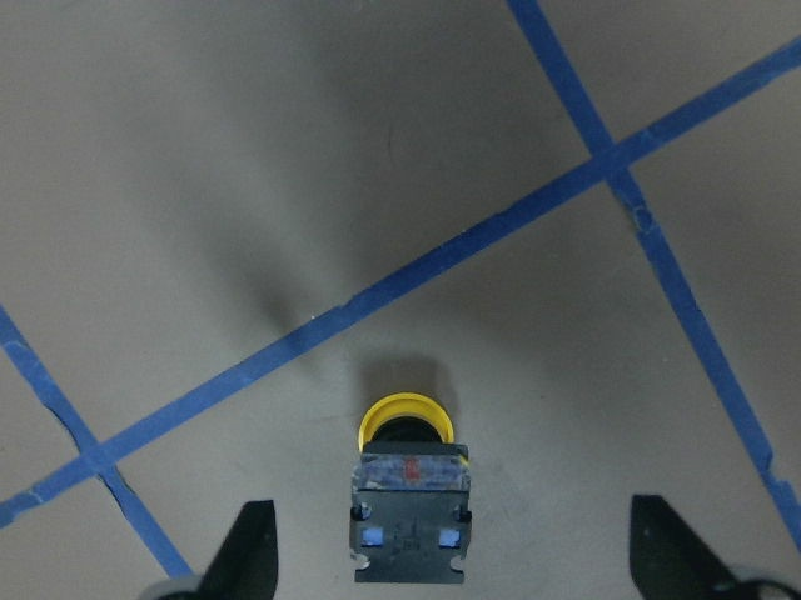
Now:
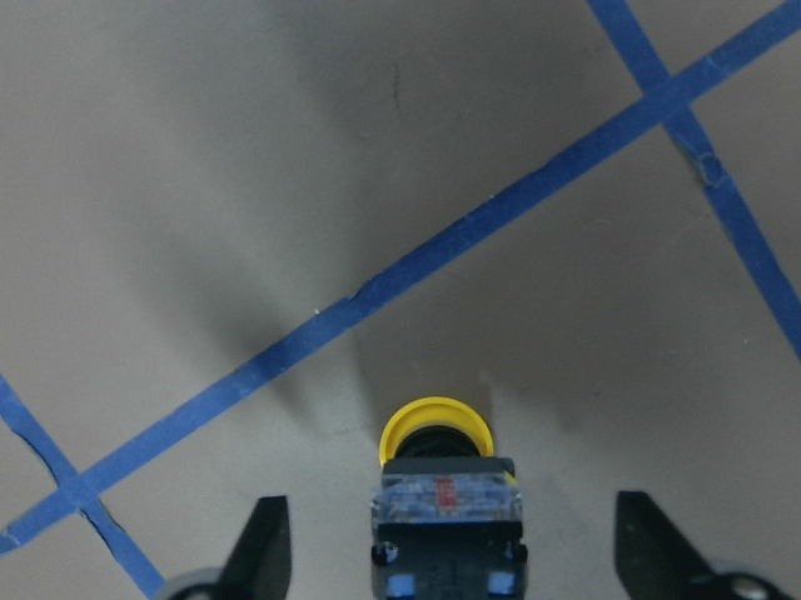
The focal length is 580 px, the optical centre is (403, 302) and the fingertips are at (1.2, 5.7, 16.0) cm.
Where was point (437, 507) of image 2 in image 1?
[404, 479]
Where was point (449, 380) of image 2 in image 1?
[421, 380]
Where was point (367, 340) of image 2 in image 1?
[353, 343]
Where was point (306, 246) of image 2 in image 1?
[306, 262]
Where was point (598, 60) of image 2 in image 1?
[557, 127]
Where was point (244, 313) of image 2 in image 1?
[250, 315]
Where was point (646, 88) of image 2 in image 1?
[594, 151]
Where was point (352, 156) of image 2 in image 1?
[349, 193]
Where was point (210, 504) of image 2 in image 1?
[212, 474]
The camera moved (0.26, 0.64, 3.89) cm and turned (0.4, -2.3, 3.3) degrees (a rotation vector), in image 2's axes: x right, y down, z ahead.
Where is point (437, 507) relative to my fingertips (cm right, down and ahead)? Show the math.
Same point in image 1: (404, 479)
Lens distortion: small
With the camera's turn undone = (404, 479) rotated by (-0.4, 2.3, -3.3) degrees = (438, 483)
Shift in y = 483 - 507 = -24 px
Pixels from centre = 483 - 302 = 181 px
Depth = (focal length * move down - pixels from centre * move ahead) / shift = (580 * 0.64 - 181 * 3.89) / (-24) = (371.2 - 704.09) / (-24) = -332.89 / (-24) = 13.9 cm
Right of the camera = (x - centre x) * depth / focal length = (437 - 403) * 13.9 / 580 = 0.8 cm
Down from the camera = (y - centre y) * depth / focal length = (507 - 302) * 13.9 / 580 = 4.9 cm
From the fingertips = (right, down, depth) - fingertips = (0.8, 4.9, 13.9) - (1.2, 5.7, 16.0) = (-0.4, -0.8, -2.1) cm
Between the fingers? maybe
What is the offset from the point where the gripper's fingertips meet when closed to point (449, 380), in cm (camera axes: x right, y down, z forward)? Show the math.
Same point in image 1: (421, 380)
Lens distortion: small
With the camera's turn undone = (421, 380) rotated by (-0.4, 2.3, -3.3) degrees = (449, 382)
Shift in y = 382 - 380 = 2 px, too small to triangulate
Depth ~ 19.8 cm
Right of the camera = (x - centre x) * depth / focal length = (449 - 403) * 19.8 / 580 = 1.6 cm
Down from the camera = (y - centre y) * depth / focal length = (380 - 302) * 19.8 / 580 = 2.7 cm
From the fingertips = (right, down, depth) - fingertips = (1.6, 2.7, 19.8) - (1.2, 5.7, 16.0) = (0.4, -3.0, 3.8) cm
Between the fingers? no
